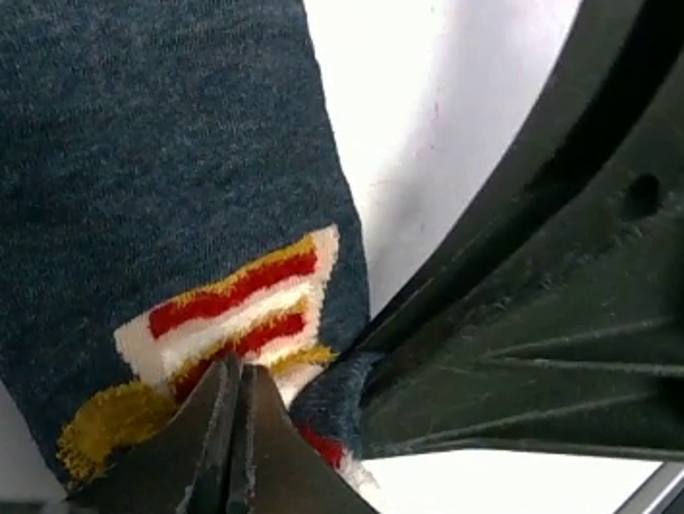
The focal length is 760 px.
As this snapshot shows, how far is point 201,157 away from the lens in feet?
0.446

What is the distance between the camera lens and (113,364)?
125 millimetres

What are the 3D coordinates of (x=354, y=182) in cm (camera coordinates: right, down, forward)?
(0.3, -1.7, 17.9)

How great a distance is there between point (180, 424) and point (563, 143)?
9.0 cm

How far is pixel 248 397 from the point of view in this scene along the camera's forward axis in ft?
0.392

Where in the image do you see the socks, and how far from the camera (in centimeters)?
(95,72), 12.0 centimeters

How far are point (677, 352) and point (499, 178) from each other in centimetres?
4.8

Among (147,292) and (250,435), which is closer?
(250,435)

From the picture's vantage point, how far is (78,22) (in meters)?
0.117

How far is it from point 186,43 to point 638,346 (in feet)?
0.336

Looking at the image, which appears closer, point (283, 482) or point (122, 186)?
point (283, 482)

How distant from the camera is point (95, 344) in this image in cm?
12.3

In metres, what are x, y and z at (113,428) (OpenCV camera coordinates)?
(-0.039, 0.029, 0.124)

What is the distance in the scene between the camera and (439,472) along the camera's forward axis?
226mm

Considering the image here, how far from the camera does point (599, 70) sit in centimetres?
14.4

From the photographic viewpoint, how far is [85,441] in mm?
122

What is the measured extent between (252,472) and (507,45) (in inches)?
6.58

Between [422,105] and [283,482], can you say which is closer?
[283,482]
